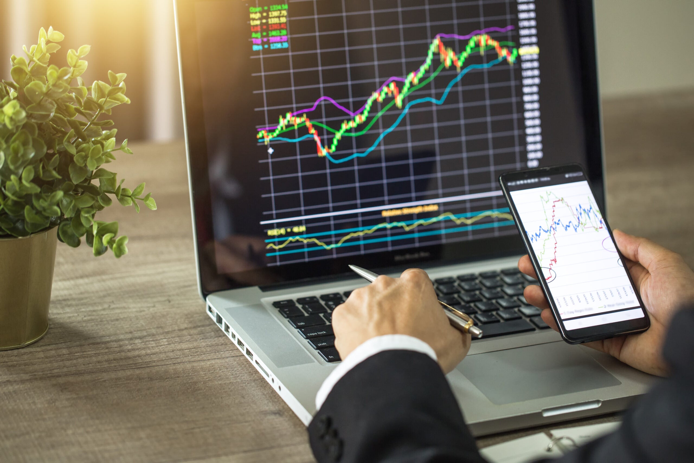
Input: Find out if the point at x=372, y=11 is farther than 60 centimetres from the camera
[A] No
[B] Yes
Output: [B]
Input: Guess how far the silver pen at x=447, y=309 is from the lens.
[A] 53.9 centimetres
[B] 78.8 centimetres
Output: [B]
Input: Estimate the camera's range to the white shirt cuff.
[A] 157.6 centimetres
[B] 105.7 centimetres
[C] 235.2 centimetres
[D] 70.8 centimetres
Output: [D]
Input: Tell me which of the smartphone and the point at x=446, y=73 is more distant from the lens.
[A] the smartphone
[B] the point at x=446, y=73
Output: [B]
Input: Depth to the keyboard key at x=506, y=328, please.
[A] 86.5 centimetres
[B] 48.7 centimetres
[C] 272.9 centimetres
[D] 153.7 centimetres
Output: [A]
Input: Please compute the straight-line distance between the smartphone at x=574, y=254 and the keyboard key at x=506, y=328.
[A] 9.2 centimetres
[B] 18.9 centimetres
Output: [A]
Input: how far apart the silver pen at x=447, y=309 and the laptop keyboard at x=451, y=291
[A] 23.1 centimetres
[B] 16.2 centimetres
[C] 32.9 centimetres
Output: [B]
Input: From this vantage point, how far off is the laptop keyboard?
[A] 94.9 centimetres
[B] 46.9 centimetres
Output: [A]
